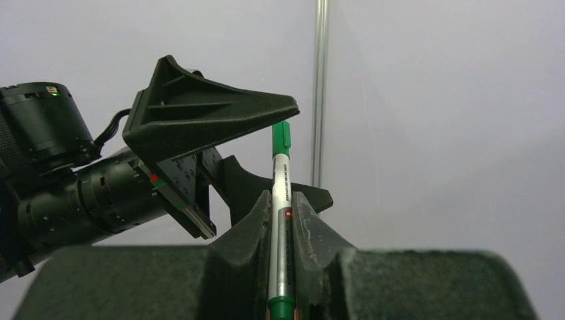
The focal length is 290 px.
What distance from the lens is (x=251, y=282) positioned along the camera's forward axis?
0.199 feet

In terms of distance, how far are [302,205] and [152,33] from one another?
0.681m

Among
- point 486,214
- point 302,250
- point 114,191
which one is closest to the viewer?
point 302,250

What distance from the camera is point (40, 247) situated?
20.5 centimetres

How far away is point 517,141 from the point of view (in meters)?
0.576

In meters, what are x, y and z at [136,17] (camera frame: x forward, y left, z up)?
(0.621, 0.324, 0.317)

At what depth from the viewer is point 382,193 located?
0.821 metres

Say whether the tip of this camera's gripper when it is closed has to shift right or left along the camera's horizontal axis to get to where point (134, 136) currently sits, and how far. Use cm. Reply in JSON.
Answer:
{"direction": "left", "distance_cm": 7.4}

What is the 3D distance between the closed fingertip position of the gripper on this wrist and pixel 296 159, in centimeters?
79.4

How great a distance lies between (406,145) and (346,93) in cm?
24.2

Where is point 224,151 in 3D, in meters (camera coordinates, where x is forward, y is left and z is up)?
(0.771, 0.161, 0.031)

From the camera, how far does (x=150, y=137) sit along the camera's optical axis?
0.469 feet

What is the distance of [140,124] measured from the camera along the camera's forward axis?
145 millimetres

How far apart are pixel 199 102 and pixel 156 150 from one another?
0.148 feet

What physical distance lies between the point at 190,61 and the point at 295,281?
705 mm

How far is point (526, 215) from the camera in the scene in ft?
1.906

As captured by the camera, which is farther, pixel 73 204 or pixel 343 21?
pixel 343 21

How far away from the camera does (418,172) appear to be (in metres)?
0.736

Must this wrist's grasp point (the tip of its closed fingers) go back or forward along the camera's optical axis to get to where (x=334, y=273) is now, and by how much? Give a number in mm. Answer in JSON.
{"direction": "back", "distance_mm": 107}

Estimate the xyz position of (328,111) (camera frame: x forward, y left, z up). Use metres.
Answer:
(0.929, -0.140, 0.168)

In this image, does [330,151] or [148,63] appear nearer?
[148,63]

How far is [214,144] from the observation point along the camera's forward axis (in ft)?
0.502

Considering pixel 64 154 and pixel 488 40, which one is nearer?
pixel 64 154

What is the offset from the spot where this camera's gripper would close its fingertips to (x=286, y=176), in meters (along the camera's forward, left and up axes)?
(0.013, -0.002, 0.011)

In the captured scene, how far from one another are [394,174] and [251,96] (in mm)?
700

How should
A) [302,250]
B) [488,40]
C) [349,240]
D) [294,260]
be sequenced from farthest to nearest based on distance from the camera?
1. [349,240]
2. [488,40]
3. [294,260]
4. [302,250]

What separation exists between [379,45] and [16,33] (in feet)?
2.609
